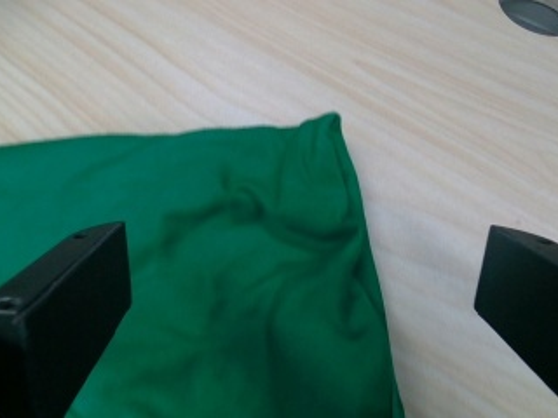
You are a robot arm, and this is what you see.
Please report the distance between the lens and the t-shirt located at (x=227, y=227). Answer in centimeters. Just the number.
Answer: 16
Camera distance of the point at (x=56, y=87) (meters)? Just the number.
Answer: 0.19
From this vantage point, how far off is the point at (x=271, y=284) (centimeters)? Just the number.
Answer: 15
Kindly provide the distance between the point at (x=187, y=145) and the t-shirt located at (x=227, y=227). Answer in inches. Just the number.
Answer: 2
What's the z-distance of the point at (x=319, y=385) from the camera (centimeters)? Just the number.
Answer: 14
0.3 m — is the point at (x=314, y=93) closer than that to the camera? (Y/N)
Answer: Y
